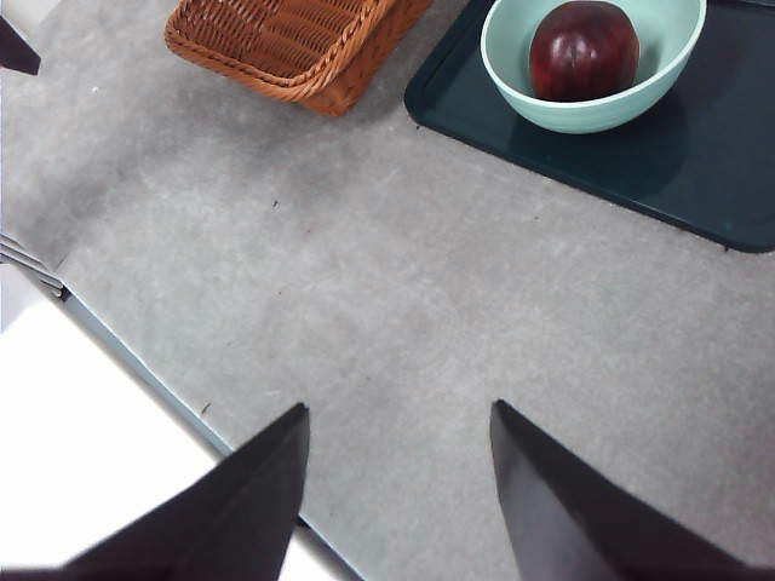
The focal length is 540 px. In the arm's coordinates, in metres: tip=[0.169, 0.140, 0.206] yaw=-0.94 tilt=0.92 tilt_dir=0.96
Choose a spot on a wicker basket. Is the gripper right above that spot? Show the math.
Wicker basket: pixel (327, 69)
Going straight down, the gripper lands at: (535, 507)
Gap right in the image ~ -0.096 m
Gap up in the image ~ 0.267 m
Image right, in the arm's axes = (cos(yaw), sin(yaw)) = (cos(-0.94), sin(-0.94)) = (0.590, -0.808)
Image up, in the arm's axes = (-sin(yaw), cos(yaw)) = (0.808, 0.590)
Move = gap right * image right + gap up * image up = -0.096 * (0.590, -0.808) + 0.267 * (0.808, 0.590) = (0.159, 0.235) m
New position = tip + move = (0.169, 0.140) + (0.159, 0.235) = (0.328, 0.375) m
Length of the move = sqrt(0.159**2 + 0.235**2) = 0.284 m
Lined up (within 0.02 m)? 0.284 >= 0.02, so no
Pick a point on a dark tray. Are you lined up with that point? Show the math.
Dark tray: pixel (690, 164)
Going straight down, the gripper lands at: (535, 507)
Gap right in the image ~ 0.108 m
Gap up in the image ~ 0.181 m
Image right, in the arm's axes = (cos(yaw), sin(yaw)) = (cos(-0.94), sin(-0.94)) = (0.590, -0.808)
Image up, in the arm's axes = (-sin(yaw), cos(yaw)) = (0.808, 0.590)
Move = gap right * image right + gap up * image up = 0.108 * (0.590, -0.808) + 0.181 * (0.808, 0.590) = (0.210, 0.020) m
New position = tip + move = (0.169, 0.140) + (0.210, 0.020) = (0.379, 0.160) m
Length of the move = sqrt(0.210**2 + 0.020**2) = 0.211 m
Lined up (within 0.02 m)? 0.211 >= 0.02, so no
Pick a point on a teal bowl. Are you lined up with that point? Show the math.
Teal bowl: pixel (669, 24)
Going straight down, the gripper lands at: (535, 507)
Gap right in the image ~ 0.110 m
Gap up in the image ~ 0.254 m
Image right, in the arm's axes = (cos(yaw), sin(yaw)) = (cos(-0.94), sin(-0.94)) = (0.590, -0.808)
Image up, in the arm's axes = (-sin(yaw), cos(yaw)) = (0.808, 0.590)
Move = gap right * image right + gap up * image up = 0.110 * (0.590, -0.808) + 0.254 * (0.808, 0.590) = (0.270, 0.061) m
New position = tip + move = (0.169, 0.140) + (0.270, 0.061) = (0.439, 0.201) m
Length of the move = sqrt(0.270**2 + 0.061**2) = 0.277 m
Lined up (within 0.02 m)? 0.277 >= 0.02, so no
